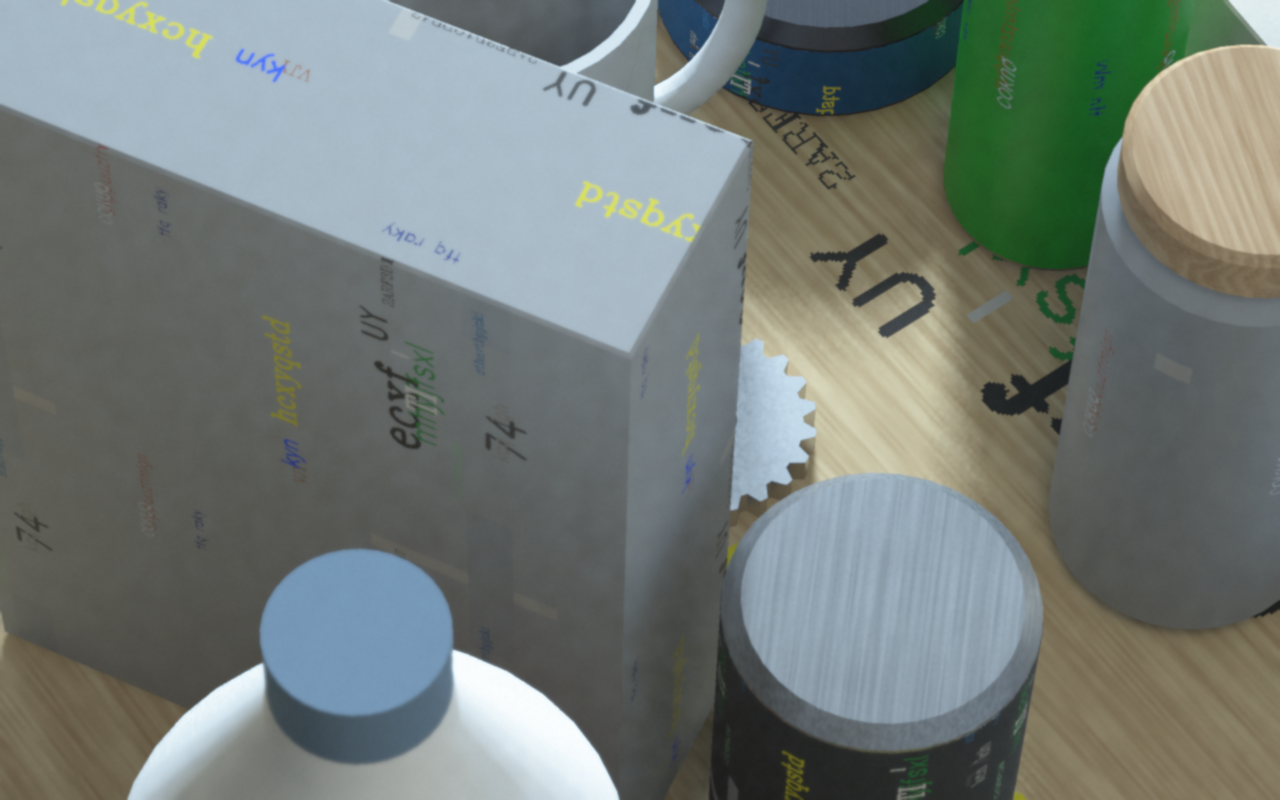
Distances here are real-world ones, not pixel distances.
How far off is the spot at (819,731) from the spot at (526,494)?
~8 cm

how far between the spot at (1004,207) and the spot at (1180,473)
~12 cm

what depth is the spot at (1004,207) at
~113 cm

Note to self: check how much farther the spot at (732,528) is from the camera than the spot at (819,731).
~17 cm

